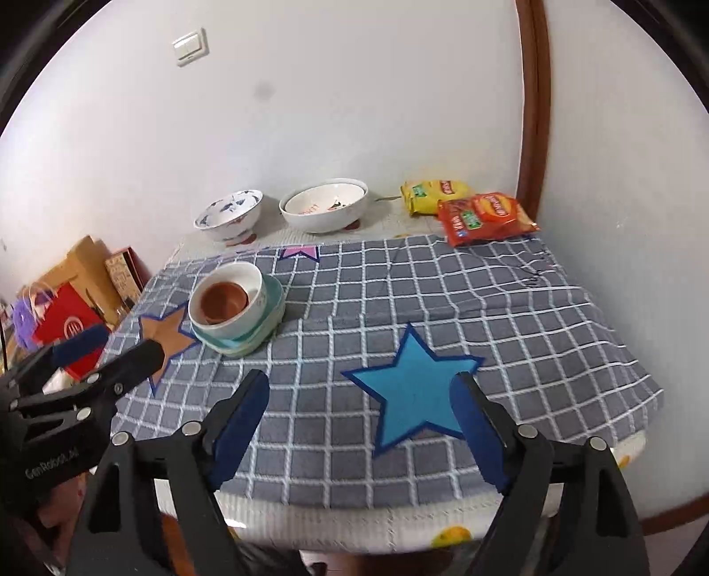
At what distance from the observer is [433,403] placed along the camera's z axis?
0.930ft

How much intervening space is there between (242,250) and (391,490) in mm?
543

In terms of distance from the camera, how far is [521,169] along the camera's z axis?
588 mm

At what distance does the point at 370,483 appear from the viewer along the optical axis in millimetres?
230

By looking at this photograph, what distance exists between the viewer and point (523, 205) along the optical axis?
25.21 inches

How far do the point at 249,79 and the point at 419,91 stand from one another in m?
0.39

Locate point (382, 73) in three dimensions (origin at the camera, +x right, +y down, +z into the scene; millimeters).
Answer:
(48, -509, 448)

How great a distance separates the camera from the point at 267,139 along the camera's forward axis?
0.55 m

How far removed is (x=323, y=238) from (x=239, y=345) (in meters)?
0.29

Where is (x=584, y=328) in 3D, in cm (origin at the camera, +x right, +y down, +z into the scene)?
(33.4, 4.0, 30.5)

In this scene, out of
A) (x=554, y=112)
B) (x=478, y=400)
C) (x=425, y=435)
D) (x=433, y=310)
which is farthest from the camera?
(x=554, y=112)

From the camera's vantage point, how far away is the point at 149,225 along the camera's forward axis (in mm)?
662

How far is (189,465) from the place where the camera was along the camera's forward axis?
5.7 cm

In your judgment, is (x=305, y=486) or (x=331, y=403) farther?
(x=331, y=403)

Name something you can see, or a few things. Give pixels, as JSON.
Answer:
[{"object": "blue-patterned bowl", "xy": [228, 215]}]

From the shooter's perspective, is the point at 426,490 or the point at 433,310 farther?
the point at 433,310

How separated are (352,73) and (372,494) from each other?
2.407 feet

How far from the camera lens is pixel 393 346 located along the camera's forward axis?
34.5 centimetres
